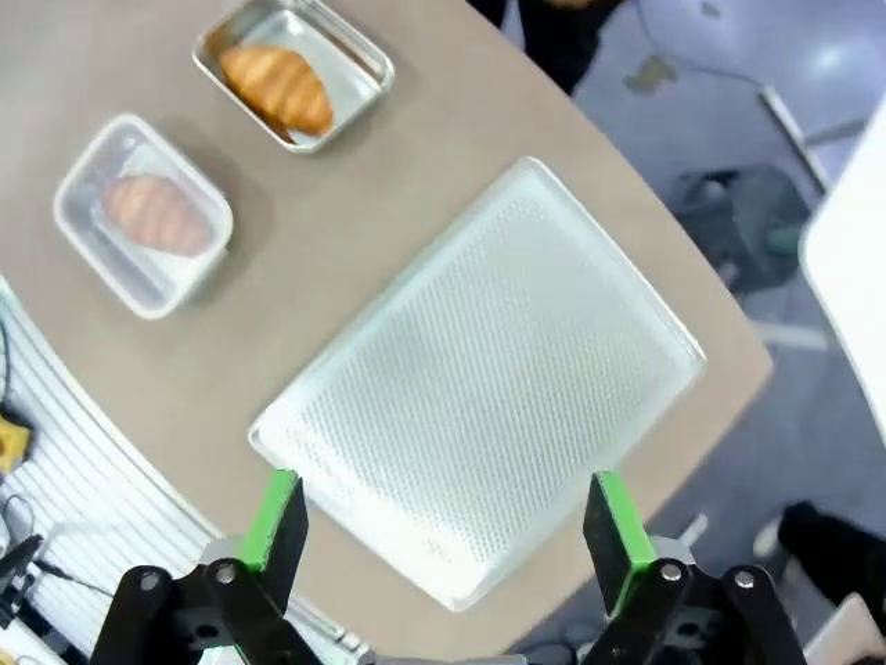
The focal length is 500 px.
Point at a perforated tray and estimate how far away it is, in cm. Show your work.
Location: (450, 428)
Opposite edges: (350, 529), (624, 255)
Apparent size = √((624 - 350)² + (529 - 255)²) = 387 px
Real size ≈ 40.7 cm
Depth = focal length · real size / apparent size = 500 · 40.7 / 387 = 52.6 cm
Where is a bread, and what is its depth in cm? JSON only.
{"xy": [272, 76], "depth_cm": 40.2}
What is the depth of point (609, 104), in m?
1.378
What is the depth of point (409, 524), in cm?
50.4
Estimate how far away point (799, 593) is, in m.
1.635
